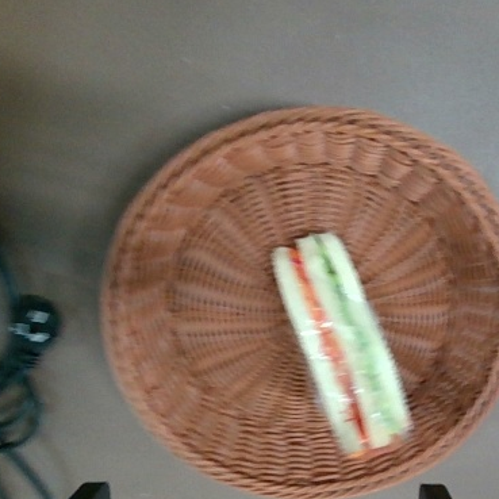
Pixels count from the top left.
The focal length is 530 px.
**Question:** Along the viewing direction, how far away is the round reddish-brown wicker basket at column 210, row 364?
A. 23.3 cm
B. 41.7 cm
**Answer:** B.

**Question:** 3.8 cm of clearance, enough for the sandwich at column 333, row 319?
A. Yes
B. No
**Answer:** B.

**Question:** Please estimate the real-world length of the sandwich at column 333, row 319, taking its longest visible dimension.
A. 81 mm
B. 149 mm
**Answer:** B.

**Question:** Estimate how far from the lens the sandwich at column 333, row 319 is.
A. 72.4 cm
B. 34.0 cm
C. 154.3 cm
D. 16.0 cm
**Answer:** B.

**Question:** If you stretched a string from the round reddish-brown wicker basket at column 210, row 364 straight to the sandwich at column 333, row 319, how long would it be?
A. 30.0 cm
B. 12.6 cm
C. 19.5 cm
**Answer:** B.

